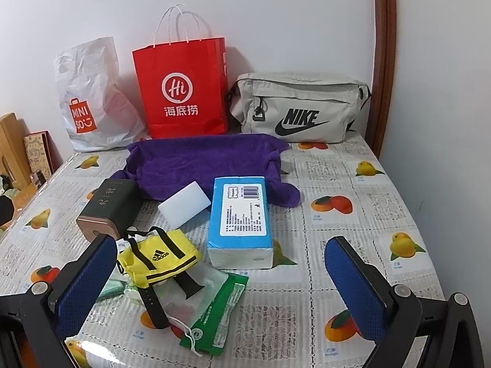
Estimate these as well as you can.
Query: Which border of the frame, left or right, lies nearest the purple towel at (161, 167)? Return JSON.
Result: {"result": "left"}
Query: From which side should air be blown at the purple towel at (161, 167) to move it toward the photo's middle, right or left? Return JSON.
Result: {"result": "left"}
